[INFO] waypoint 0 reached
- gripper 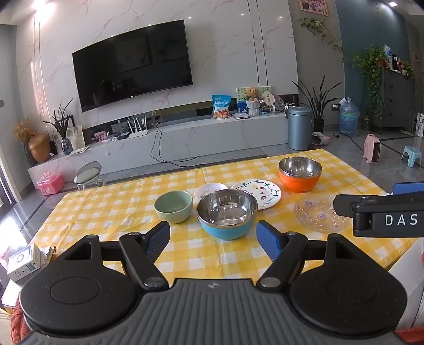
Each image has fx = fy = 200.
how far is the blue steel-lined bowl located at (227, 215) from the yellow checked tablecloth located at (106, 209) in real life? 0.40 metres.
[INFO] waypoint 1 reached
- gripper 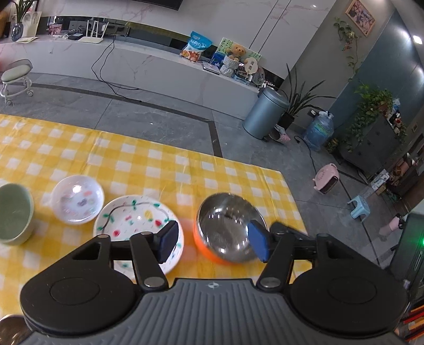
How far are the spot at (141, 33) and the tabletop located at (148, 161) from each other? 1.50 metres.
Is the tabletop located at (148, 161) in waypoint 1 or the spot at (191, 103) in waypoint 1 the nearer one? The tabletop located at (148, 161) in waypoint 1.
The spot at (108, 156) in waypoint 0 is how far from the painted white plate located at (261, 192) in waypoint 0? 1.73 metres.
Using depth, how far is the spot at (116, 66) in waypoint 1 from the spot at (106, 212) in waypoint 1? 1.39 metres.
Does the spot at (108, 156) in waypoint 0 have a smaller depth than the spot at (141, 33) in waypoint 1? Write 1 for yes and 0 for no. 0
